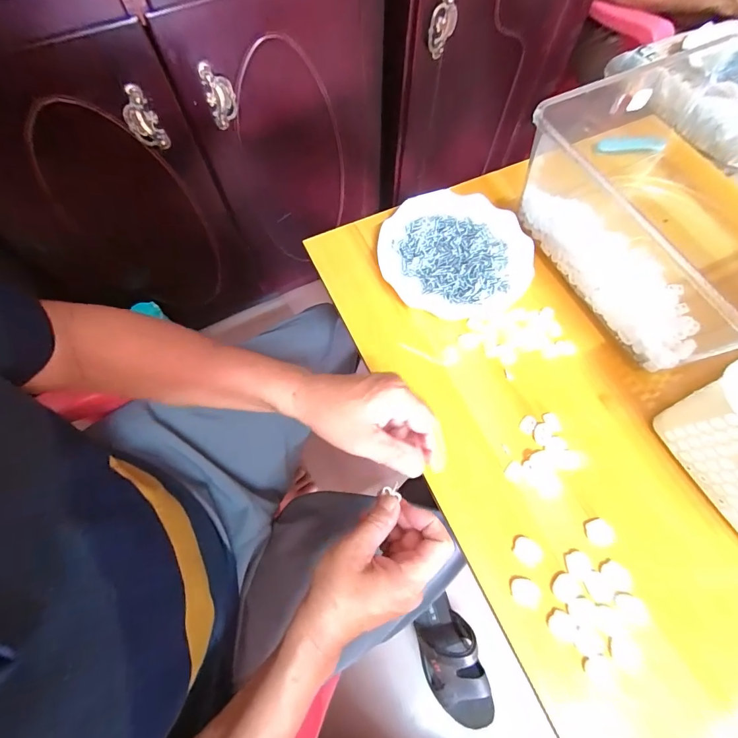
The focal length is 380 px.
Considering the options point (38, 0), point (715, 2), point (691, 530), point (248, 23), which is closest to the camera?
point (691, 530)

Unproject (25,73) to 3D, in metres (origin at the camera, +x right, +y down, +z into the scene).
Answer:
(-0.389, -0.334, 0.425)

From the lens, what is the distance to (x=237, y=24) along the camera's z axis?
0.488 m

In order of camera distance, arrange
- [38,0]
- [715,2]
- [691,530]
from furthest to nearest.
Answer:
[715,2]
[38,0]
[691,530]

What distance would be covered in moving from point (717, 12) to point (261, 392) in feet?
3.314

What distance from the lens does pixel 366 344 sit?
0.449m

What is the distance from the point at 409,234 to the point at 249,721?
0.482m

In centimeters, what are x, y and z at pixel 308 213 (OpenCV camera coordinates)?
(-12.6, -32.3, 78.1)

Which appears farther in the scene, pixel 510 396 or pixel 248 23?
pixel 248 23

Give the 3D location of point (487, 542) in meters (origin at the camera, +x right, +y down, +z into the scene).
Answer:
(0.114, 0.166, 0.360)

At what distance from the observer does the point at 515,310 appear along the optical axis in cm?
43.8

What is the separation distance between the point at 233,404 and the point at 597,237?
17.61 inches

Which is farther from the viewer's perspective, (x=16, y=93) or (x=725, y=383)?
(x=16, y=93)

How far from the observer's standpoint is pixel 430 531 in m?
0.309

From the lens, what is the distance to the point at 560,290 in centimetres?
45.4

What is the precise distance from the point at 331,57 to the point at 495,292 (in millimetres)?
454

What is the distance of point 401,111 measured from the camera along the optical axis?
68.1 centimetres

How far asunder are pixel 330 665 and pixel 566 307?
0.428m

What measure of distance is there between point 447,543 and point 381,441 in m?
0.097

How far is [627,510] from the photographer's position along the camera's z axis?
36.3 cm

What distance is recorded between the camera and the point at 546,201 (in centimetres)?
45.8

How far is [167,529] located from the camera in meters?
0.337

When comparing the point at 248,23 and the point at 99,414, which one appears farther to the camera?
the point at 248,23
